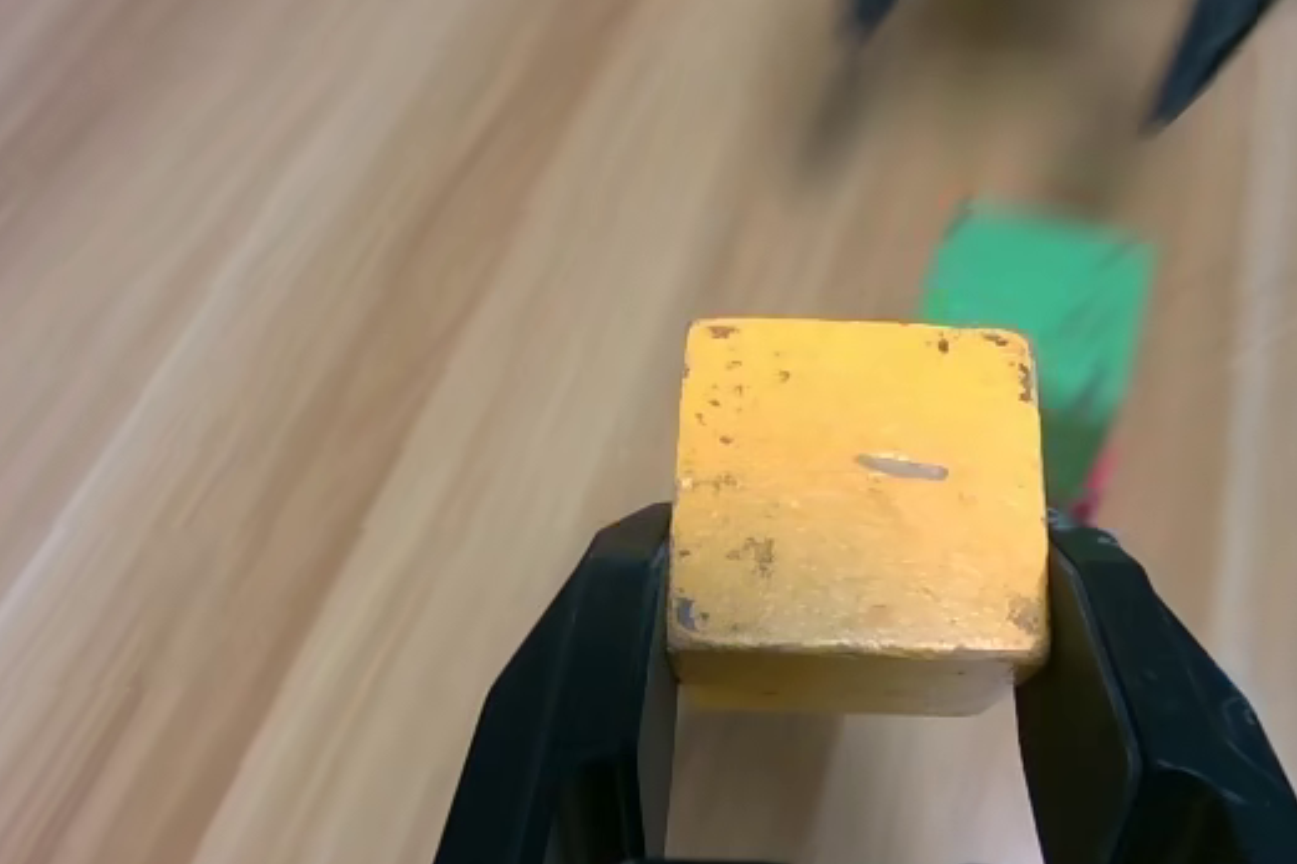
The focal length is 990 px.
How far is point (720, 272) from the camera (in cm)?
29.6
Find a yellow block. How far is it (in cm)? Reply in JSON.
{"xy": [860, 539], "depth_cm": 10.8}
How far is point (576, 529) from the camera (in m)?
0.259
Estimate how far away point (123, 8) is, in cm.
40.1
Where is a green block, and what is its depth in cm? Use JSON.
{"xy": [1064, 282], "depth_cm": 18.4}
